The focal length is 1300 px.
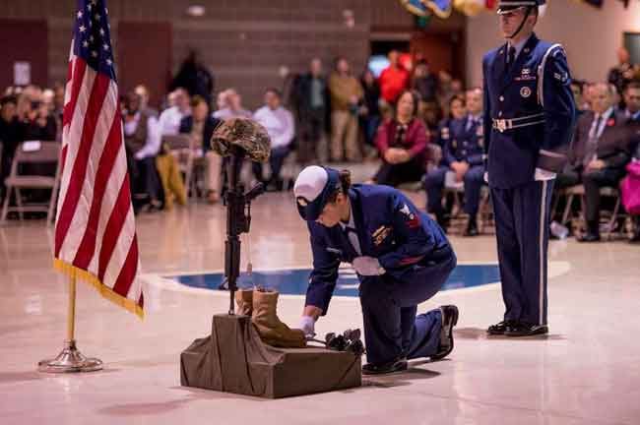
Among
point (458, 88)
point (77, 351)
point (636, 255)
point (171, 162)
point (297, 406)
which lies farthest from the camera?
point (458, 88)

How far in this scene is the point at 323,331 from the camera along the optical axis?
23.5 ft

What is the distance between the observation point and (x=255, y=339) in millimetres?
5414

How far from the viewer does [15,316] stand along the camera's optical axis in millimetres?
7887

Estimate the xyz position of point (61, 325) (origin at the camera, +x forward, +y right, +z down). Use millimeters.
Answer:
(7523, -1495, 652)

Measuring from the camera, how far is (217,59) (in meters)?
25.0

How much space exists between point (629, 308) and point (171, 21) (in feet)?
58.5

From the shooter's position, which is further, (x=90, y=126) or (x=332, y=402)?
(x=90, y=126)

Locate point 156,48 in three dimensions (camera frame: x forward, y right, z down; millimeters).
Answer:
(24453, -3081, -3081)

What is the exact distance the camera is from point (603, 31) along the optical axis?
20859 millimetres

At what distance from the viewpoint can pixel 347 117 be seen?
24.1 m

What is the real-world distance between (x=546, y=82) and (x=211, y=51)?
18.4 m

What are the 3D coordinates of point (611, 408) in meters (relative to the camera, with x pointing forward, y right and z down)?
(5.18, 1.16, 0.78)

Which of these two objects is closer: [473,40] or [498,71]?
[498,71]

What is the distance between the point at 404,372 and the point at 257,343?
0.93 m

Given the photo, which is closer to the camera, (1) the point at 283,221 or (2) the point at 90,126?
(2) the point at 90,126

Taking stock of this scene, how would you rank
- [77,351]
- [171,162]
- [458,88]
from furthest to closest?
[458,88] → [171,162] → [77,351]

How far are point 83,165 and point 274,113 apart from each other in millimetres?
12536

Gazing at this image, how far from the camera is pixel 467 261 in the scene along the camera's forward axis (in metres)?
10.6

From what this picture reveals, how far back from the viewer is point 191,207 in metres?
16.4

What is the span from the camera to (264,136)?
18.5 feet

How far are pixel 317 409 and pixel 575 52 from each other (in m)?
17.3

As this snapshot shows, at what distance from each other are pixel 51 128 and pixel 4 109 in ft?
1.88
